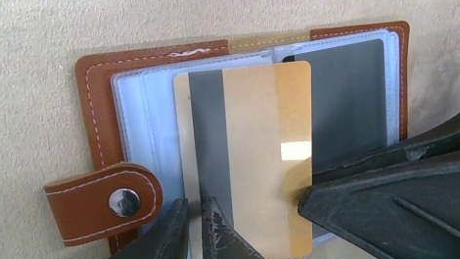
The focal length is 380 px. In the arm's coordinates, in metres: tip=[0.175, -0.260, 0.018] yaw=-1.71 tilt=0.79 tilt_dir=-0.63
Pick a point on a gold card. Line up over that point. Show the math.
Gold card: pixel (263, 149)
Where the gripper would land: (185, 199)
Error right in the picture: about 0.027 m
Error up in the picture: about 0.021 m
Picture right, in the arm's axes = (cos(yaw), sin(yaw)) = (cos(-1.71), sin(-1.71)) = (-0.139, -0.990)
Picture up, in the arm's axes = (-sin(yaw), cos(yaw)) = (0.990, -0.139)
Move = error right * picture right + error up * picture up = 0.027 * (-0.139, -0.990) + 0.021 * (0.990, -0.139) = (0.017, -0.030) m
New position = tip + move = (0.175, -0.260) + (0.017, -0.030) = (0.192, -0.290) m
Length of the move = sqrt(0.017^2 + (-0.030)^2) = 0.034 m
Lined up already (within 0.02 m)? 0.034 >= 0.02, so no
